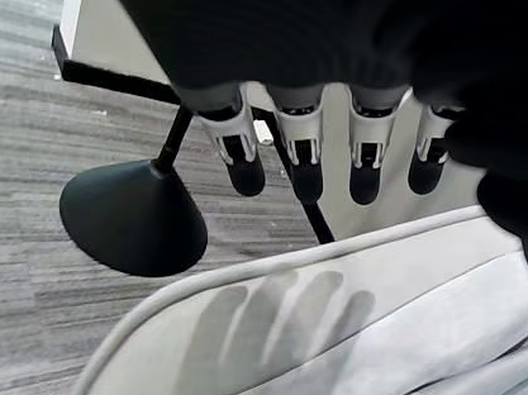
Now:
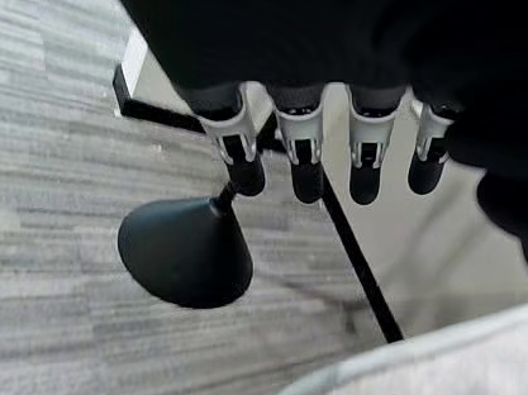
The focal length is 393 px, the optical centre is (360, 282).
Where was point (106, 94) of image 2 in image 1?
[45, 57]
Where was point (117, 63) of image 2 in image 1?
[55, 24]
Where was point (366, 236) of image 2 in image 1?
[328, 202]
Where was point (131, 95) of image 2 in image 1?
[69, 56]
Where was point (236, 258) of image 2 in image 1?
[187, 225]
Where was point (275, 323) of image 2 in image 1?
hidden
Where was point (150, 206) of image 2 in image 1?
[93, 172]
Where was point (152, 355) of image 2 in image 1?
[99, 321]
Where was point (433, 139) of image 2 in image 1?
on the gripper
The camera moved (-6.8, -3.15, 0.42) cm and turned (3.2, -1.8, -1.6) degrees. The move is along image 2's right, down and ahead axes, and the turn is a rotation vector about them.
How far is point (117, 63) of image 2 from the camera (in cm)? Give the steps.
Match in image 1: (55, 24)
Lens distortion: small
Without the rotation = (55, 24) rotated by (-3.2, 1.8, 1.6) degrees = (91, 52)
Disparity in x = 91 - 117 = -26 px
Pixels from centre = 91 - 360 = -269 px
Depth = (focal length * move right - pixels from centre * move ahead) / disparity = (393 * (-6.8) - (-269) * 0.42) / (-26) = (-2672.4 - (-112.98)) / (-26) = -2559.42 / (-26) = 98.4 cm
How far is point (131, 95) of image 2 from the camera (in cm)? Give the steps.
Match in image 1: (69, 56)
Lens distortion: small
Without the rotation = (69, 56) rotated by (-3.2, 1.8, 1.6) degrees = (102, 81)
Disparity in x = 102 - 131 = -29 px
Pixels from centre = 102 - 360 = -258 px
Depth = (focal length * move right - pixels from centre * move ahead) / disparity = (393 * (-6.8) - (-258) * 0.42) / (-29) = (-2672.4 - (-108.36)) / (-29) = -2564.04 / (-29) = 88.4 cm
